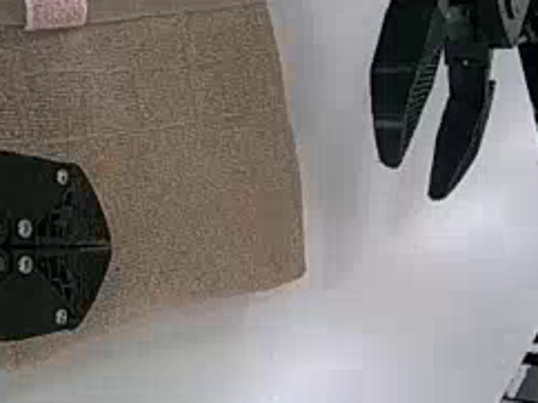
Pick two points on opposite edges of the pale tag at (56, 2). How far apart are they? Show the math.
True span ≈ 2.8 cm
Edges: (25, 6), (85, 0)
Span in the image = √((85 − 25)² + (6 − 0)²) = 60 px
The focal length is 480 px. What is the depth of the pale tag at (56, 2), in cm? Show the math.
Distance = focal length × true span ÷ span in the image = 480 × 2.8 ÷ 60 = 22.4 cm
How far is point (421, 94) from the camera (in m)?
0.251
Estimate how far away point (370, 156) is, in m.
0.433
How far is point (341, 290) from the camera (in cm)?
39.5
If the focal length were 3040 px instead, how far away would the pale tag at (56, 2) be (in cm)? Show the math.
Distance = focal length × true span ÷ span in the image = 3040 × 2.8 ÷ 60 = 141.9 cm
